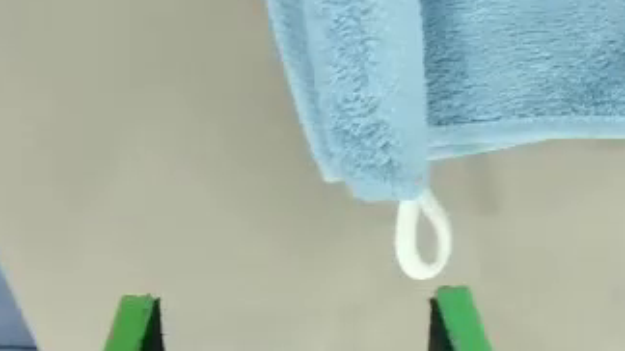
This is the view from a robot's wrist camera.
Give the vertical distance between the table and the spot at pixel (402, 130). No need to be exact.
Roughly 3 centimetres
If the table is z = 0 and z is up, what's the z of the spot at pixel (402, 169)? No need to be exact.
Roughly 3 centimetres
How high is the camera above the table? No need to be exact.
Roughly 20 centimetres
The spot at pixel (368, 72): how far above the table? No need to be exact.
Roughly 3 centimetres
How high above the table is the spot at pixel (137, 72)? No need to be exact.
Roughly 0 centimetres
